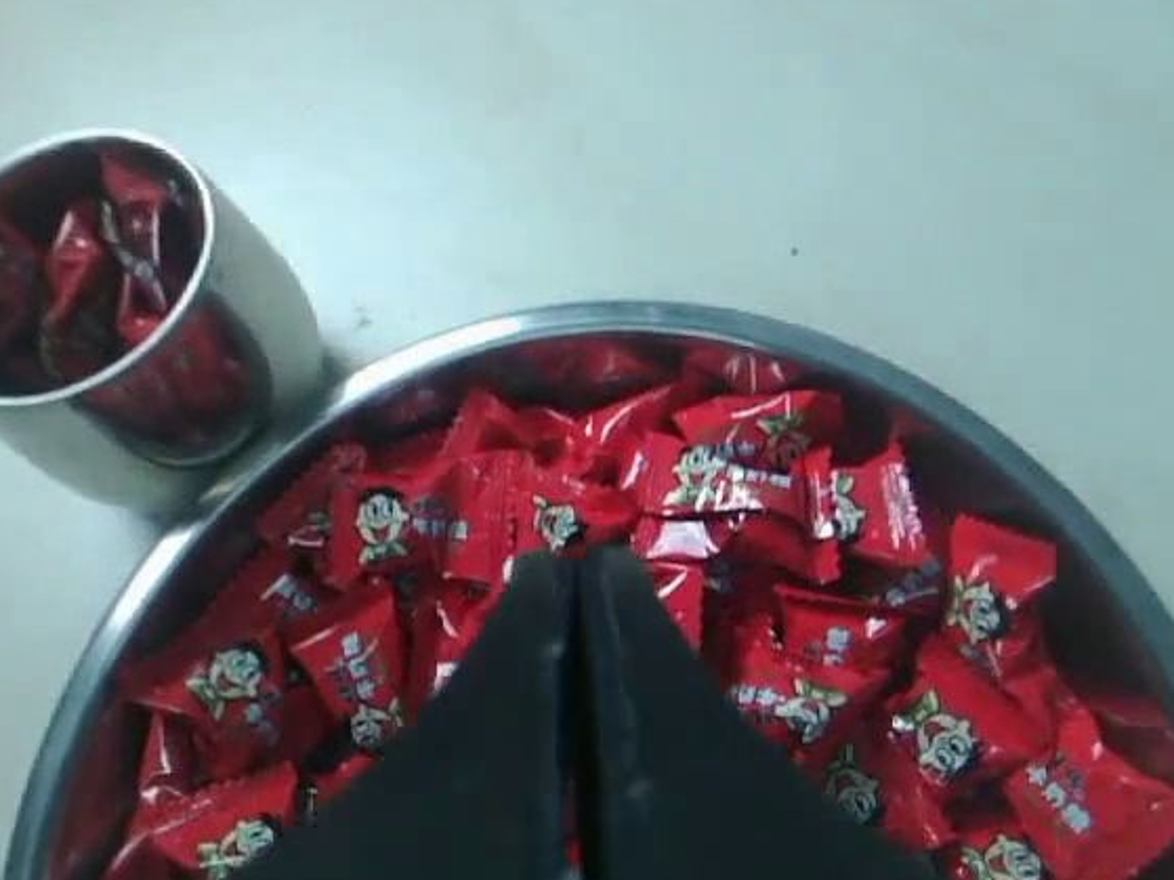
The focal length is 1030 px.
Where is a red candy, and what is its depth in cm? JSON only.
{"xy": [1002, 568], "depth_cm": 20.8}
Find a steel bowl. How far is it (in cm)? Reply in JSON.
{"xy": [1112, 626], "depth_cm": 20.1}
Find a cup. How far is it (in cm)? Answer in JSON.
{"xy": [135, 433], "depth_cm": 22.0}
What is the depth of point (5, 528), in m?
0.28
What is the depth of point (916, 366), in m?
0.27
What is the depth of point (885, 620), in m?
0.22
